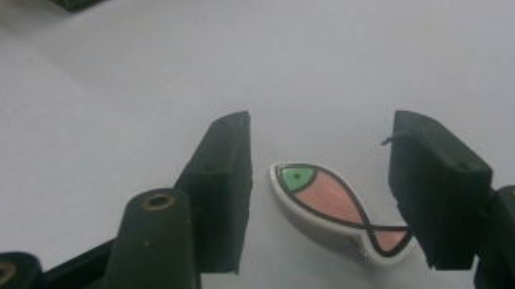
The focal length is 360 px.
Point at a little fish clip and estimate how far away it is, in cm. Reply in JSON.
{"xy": [312, 190], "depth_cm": 12.8}
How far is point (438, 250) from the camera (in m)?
0.08
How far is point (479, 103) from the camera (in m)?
0.18
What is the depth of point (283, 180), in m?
0.13
